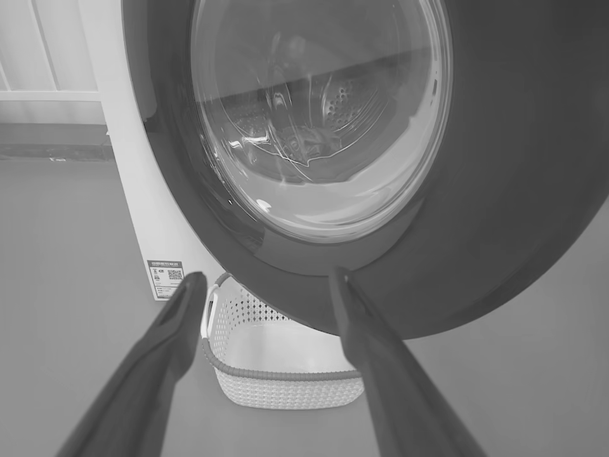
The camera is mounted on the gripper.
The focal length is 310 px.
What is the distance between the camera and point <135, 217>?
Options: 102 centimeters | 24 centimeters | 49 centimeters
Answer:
49 centimeters
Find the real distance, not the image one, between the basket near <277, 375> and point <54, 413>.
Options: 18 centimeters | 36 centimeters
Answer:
36 centimeters
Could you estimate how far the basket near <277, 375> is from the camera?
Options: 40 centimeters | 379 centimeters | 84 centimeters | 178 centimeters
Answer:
40 centimeters
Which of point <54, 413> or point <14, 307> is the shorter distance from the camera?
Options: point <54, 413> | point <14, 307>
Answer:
point <54, 413>
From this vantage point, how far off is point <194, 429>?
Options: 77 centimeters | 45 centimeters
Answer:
45 centimeters
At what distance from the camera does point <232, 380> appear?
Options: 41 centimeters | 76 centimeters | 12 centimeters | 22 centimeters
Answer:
41 centimeters
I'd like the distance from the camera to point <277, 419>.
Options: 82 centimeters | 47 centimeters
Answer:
47 centimeters
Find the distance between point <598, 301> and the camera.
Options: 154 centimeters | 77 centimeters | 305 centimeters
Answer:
77 centimeters
